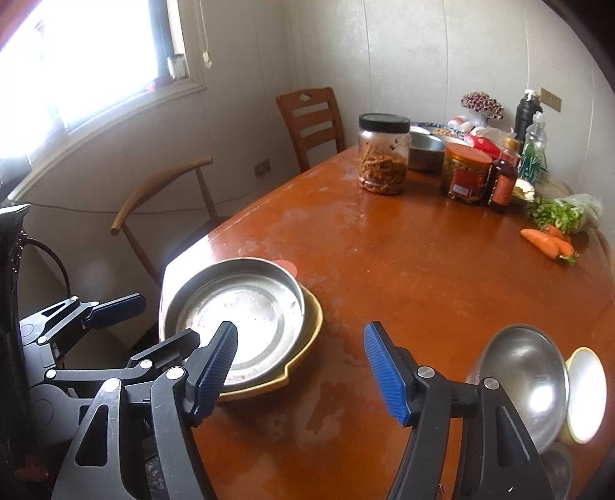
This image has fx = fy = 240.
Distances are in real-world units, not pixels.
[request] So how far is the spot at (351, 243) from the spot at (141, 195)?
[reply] 77.5 centimeters.
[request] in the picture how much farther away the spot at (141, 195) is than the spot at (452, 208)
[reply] 32.5 centimeters.
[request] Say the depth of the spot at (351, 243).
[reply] 31.9 centimeters.
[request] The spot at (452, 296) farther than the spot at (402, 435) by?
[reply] 9.1 centimeters.
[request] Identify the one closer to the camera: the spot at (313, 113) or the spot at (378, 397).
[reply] The spot at (378, 397).
